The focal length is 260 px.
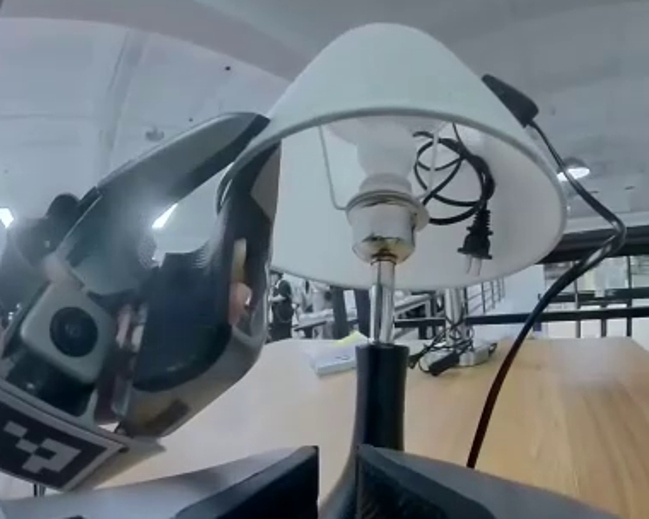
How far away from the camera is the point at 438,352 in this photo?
0.48 meters

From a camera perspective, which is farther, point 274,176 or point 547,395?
point 547,395

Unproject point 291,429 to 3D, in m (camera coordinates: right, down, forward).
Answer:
(-0.050, 0.237, 0.311)

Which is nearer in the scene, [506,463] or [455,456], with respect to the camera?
[506,463]

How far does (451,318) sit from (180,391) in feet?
1.80

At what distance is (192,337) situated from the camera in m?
0.08

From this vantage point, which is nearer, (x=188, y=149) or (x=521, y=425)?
(x=188, y=149)

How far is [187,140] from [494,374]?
51.4 cm

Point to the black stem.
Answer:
(380, 396)

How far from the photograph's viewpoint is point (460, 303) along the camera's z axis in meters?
0.52

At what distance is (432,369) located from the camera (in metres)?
0.43

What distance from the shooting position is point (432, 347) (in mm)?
507

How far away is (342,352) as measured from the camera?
65.4 centimetres

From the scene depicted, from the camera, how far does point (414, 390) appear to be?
379 millimetres

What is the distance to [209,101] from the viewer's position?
307.0 centimetres

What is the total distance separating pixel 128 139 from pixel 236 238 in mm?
4269

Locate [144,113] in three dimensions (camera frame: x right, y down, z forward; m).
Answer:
(-2.186, -1.913, 2.782)

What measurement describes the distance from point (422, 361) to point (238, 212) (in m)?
0.49
